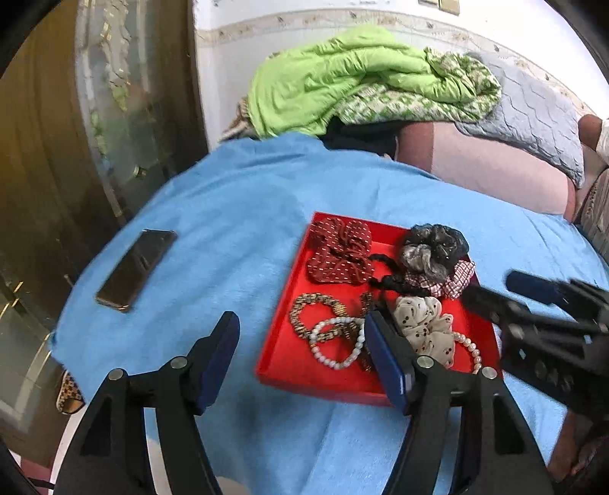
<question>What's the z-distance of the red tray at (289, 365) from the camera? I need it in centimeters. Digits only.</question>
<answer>19.7</answer>
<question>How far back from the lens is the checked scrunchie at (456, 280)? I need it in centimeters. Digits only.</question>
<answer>22.8</answer>
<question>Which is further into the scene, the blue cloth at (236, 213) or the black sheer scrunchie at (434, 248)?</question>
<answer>blue cloth</answer>
